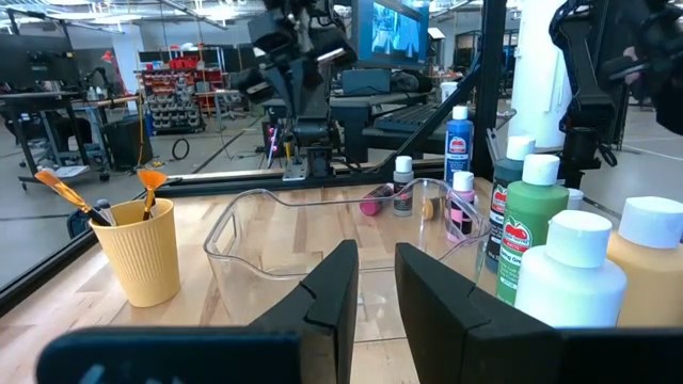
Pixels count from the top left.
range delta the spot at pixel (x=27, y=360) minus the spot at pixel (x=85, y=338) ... 28.6 centimetres.
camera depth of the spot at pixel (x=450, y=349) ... 6.4 centimetres.
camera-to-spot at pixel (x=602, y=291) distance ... 17.6 centimetres.
